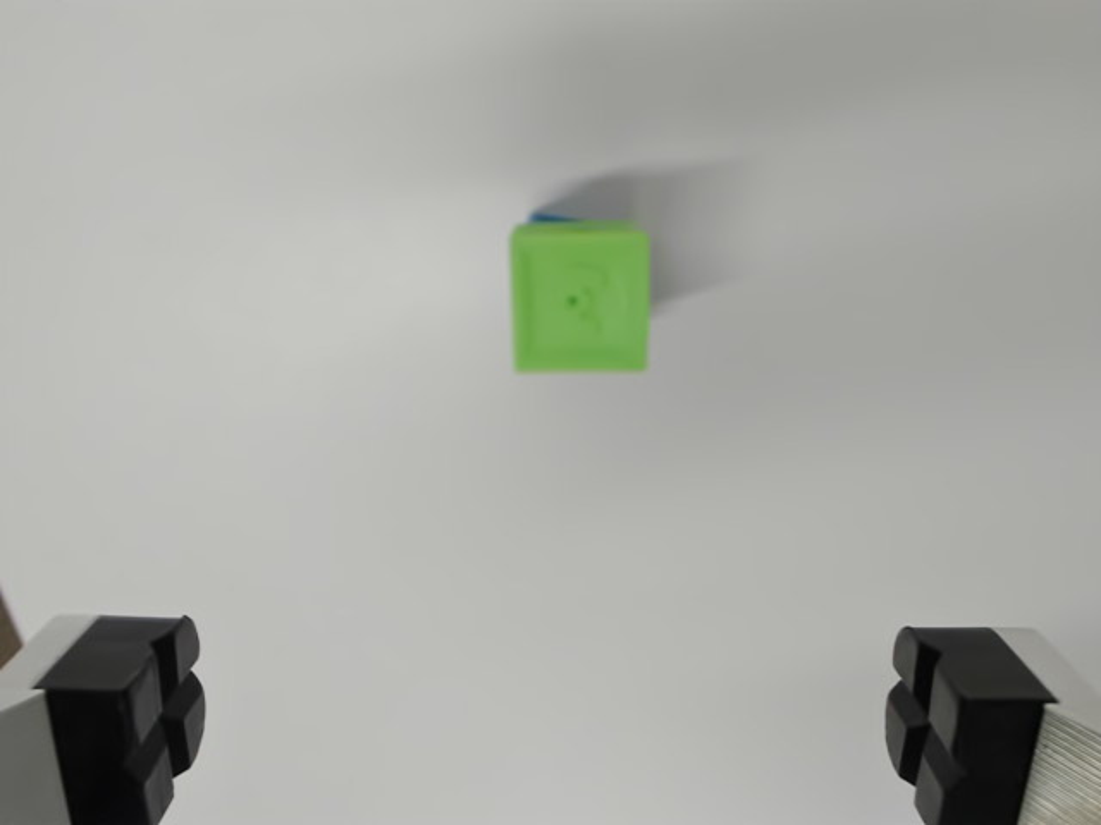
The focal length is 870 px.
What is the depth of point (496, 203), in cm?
43.6
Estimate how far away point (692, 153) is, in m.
0.43
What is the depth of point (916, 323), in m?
0.45
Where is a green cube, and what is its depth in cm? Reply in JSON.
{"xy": [578, 270], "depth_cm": 34.4}
